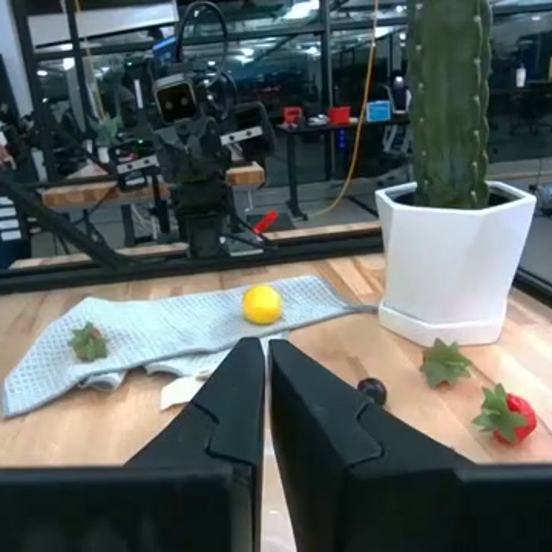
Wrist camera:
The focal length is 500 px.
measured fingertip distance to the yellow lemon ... 44.9 cm
